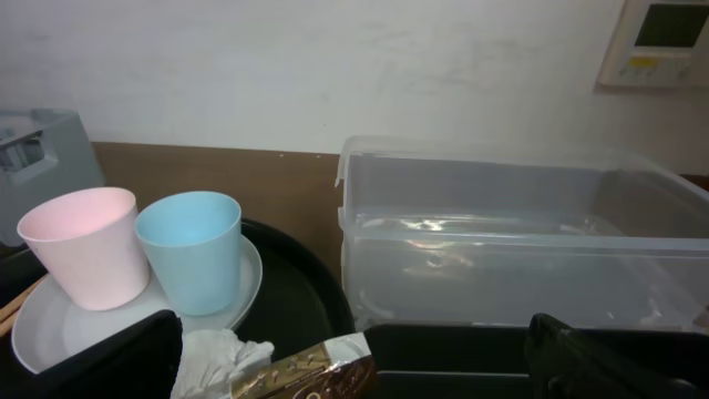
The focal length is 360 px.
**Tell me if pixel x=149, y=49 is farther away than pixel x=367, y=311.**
yes

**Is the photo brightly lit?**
No, the lighting is rather dim, with dark areas near the bottom.

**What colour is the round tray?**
black

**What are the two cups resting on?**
a white plate

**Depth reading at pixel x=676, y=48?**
0.505 meters

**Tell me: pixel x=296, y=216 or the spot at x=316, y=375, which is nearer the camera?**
the spot at x=316, y=375

